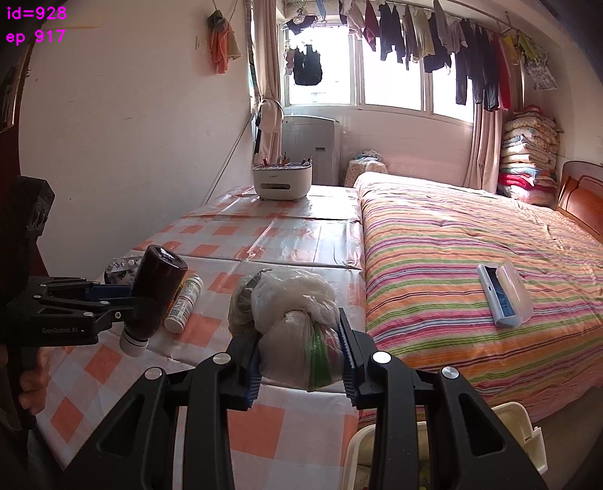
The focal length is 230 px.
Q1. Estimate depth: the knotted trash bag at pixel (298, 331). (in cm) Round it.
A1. 9

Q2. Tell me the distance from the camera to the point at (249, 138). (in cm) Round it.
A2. 149

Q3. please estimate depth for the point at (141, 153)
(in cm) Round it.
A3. 64

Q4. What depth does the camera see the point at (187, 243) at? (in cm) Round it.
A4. 52

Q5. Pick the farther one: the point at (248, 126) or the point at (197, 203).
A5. point at (248, 126)

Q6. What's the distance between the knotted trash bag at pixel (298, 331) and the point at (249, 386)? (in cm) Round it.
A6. 3

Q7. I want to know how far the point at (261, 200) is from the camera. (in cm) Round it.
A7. 82

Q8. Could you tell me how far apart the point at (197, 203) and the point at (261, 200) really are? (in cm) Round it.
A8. 45

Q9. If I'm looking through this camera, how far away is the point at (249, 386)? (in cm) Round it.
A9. 7

